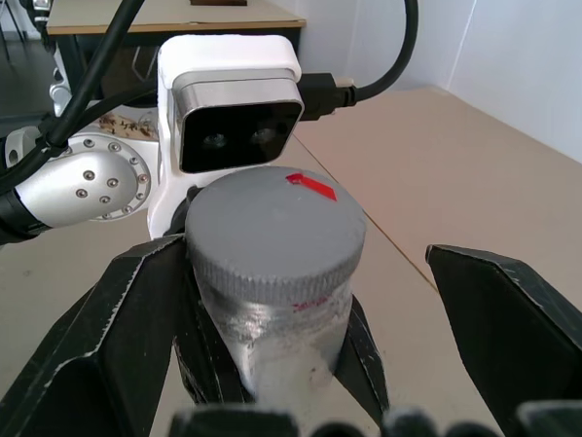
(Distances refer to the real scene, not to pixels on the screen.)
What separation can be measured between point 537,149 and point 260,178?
0.679 metres

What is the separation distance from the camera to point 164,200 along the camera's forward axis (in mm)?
155

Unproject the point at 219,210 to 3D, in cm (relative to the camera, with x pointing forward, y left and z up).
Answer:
(10.6, 2.0, 0.2)

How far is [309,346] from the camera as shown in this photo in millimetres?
99

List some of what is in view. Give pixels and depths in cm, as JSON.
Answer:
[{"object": "lid", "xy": [274, 227], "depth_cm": 9.6}]

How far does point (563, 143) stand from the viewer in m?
0.625

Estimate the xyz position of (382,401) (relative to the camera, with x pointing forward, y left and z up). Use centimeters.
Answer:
(10.5, -2.5, -5.0)

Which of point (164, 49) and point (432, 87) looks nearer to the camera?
point (164, 49)

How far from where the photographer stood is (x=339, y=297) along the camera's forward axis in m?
0.096

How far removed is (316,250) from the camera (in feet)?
0.289

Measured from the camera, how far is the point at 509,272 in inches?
2.88

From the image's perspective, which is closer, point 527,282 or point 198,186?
point 527,282

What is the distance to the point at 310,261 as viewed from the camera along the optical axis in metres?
0.085

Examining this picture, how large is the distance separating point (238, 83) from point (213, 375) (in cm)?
8.5

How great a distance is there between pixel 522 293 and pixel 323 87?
100 millimetres

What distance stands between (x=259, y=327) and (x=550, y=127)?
2.372 feet

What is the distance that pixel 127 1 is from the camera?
0.385 ft

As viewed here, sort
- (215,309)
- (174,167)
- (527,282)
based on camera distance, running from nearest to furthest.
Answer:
(527,282) < (215,309) < (174,167)
